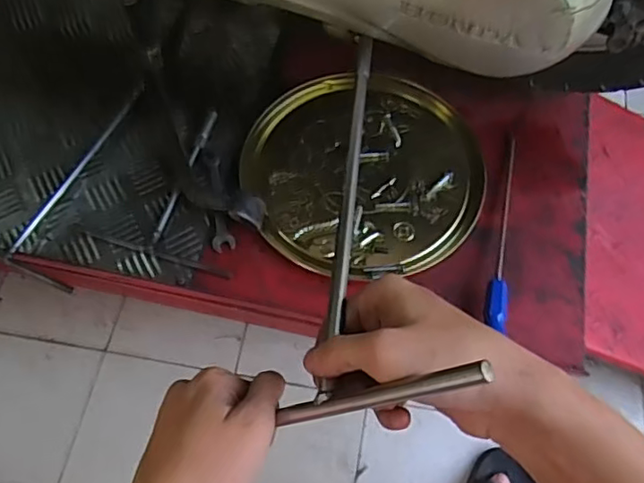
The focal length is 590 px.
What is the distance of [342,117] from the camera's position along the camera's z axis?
673 millimetres

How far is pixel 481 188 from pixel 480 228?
4.7 cm

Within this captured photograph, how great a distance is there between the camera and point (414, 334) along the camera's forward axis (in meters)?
0.287

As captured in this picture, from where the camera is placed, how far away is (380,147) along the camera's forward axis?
2.190 ft

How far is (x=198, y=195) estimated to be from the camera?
0.615 metres

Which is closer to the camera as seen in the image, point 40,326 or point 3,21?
point 3,21

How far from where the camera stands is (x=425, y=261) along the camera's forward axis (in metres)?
0.608

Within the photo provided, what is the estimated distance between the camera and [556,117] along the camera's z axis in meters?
0.686

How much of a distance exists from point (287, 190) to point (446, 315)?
369 mm

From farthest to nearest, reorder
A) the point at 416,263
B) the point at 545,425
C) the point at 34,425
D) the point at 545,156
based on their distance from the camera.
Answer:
the point at 34,425 → the point at 545,156 → the point at 416,263 → the point at 545,425

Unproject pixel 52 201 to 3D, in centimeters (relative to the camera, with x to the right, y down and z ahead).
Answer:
(-28.9, -4.4, 64.2)

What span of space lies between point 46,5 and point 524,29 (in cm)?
65.2

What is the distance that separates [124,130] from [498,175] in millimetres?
424

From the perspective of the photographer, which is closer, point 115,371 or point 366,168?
point 366,168

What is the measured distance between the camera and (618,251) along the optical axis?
32.05 inches

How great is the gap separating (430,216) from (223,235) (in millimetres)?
219

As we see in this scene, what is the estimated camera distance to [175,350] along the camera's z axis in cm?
90.6

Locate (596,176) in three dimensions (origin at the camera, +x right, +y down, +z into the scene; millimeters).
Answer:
(404, -96, 853)

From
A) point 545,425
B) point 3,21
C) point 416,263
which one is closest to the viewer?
point 545,425

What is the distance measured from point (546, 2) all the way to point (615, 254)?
53.8cm

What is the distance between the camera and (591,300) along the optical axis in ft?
2.507

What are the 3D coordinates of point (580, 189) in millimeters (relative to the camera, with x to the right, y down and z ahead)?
(286, -57, 642)

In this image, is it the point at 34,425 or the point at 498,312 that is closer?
the point at 498,312
